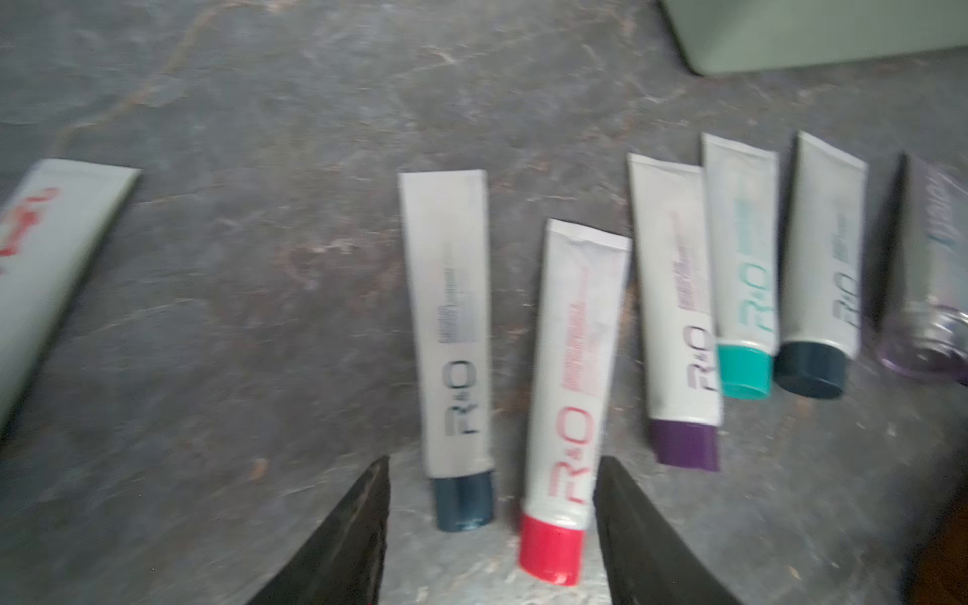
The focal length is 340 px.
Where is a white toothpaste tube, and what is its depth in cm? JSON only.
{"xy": [586, 255], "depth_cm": 18.9}
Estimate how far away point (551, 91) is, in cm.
22.5
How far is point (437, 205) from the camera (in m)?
0.190
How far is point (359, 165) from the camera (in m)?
0.200
